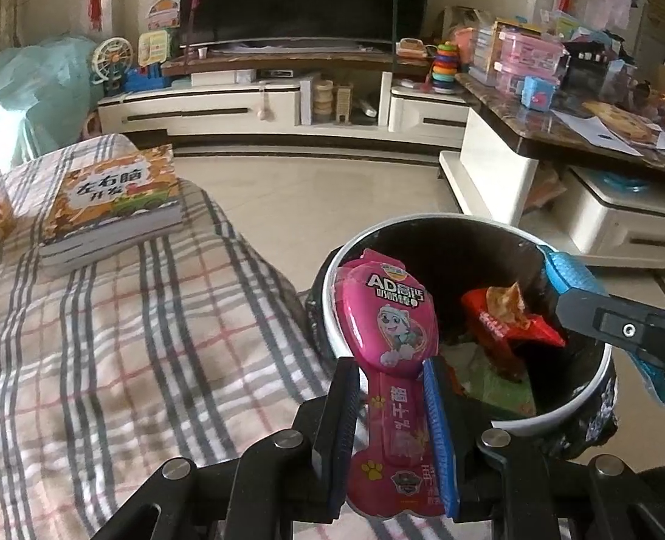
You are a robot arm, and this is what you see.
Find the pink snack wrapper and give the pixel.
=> (388, 317)
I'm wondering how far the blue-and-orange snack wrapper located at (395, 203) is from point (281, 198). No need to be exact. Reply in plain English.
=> I can't spot any blue-and-orange snack wrapper.
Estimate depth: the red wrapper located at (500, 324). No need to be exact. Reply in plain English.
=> It's 260 millimeters away.
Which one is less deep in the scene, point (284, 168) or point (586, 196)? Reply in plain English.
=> That would be point (586, 196).
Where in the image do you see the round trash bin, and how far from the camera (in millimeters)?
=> (579, 396), 165 millimeters
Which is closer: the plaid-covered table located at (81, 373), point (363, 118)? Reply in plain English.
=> The plaid-covered table located at (81, 373) is closer.
